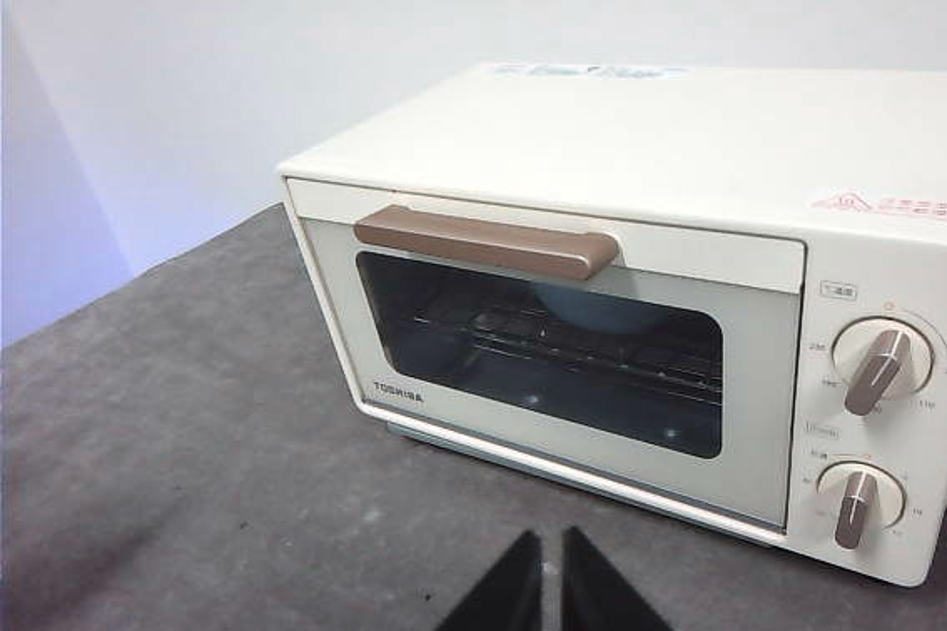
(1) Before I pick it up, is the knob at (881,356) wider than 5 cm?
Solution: No.
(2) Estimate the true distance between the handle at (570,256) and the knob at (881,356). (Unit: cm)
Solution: 12.8
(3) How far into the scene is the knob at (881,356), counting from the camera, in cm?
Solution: 27.7
